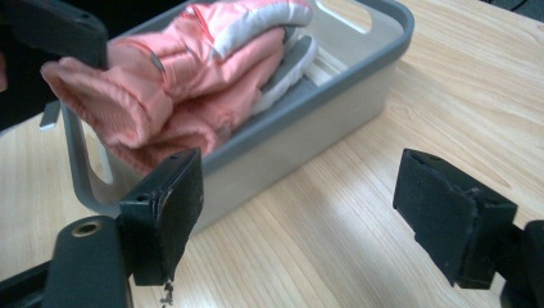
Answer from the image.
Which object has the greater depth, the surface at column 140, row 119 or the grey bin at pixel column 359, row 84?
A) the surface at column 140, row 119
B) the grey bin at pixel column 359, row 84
B
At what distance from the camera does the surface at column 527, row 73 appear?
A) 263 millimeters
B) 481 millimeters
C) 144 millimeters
A
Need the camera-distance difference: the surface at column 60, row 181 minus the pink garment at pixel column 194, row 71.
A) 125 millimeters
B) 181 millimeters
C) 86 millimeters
A
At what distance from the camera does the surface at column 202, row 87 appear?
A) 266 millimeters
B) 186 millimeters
B
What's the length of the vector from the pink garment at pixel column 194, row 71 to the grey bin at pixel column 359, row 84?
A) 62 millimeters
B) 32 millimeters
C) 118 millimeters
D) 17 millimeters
C
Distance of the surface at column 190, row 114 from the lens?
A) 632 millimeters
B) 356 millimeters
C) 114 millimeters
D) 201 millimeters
D
